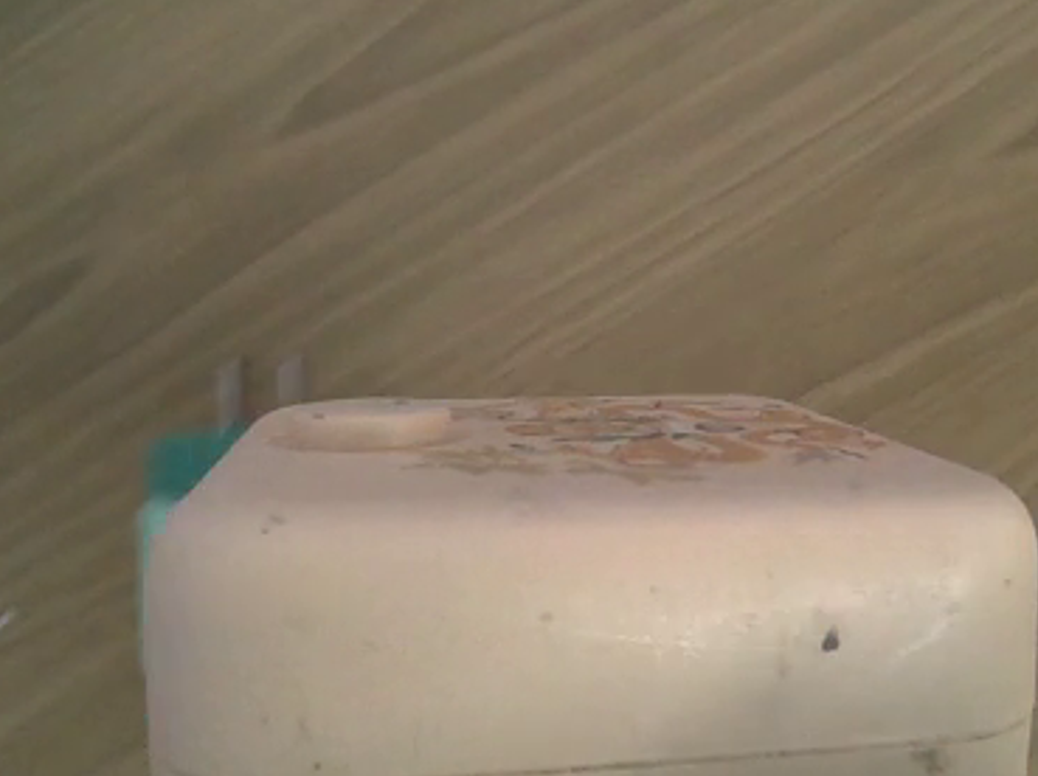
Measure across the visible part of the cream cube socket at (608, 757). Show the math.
True size ≈ 5.6 cm
Edge pixels: (153, 757), (1025, 757)
Size in the image = 1025 - 153 = 872 px
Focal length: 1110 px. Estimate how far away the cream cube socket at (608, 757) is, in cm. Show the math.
Depth = focal length · true size / size in the image = 1110 · 5.6 / 872 = 7.1 cm
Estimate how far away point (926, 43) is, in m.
0.23
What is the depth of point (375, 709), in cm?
6.4
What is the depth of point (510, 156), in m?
0.24
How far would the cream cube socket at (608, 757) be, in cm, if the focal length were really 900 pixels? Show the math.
Depth = focal length · true size / size in the image = 900 · 5.6 / 872 = 5.8 cm
